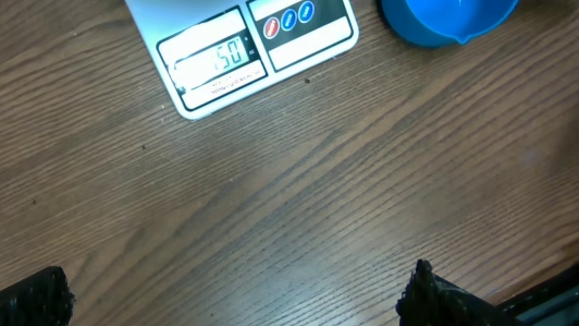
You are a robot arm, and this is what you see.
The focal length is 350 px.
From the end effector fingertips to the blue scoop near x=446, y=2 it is 0.297 m.
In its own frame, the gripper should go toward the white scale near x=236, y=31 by 0.005 m to the left and 0.044 m up.
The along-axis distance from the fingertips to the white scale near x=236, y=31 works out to 0.208 m.
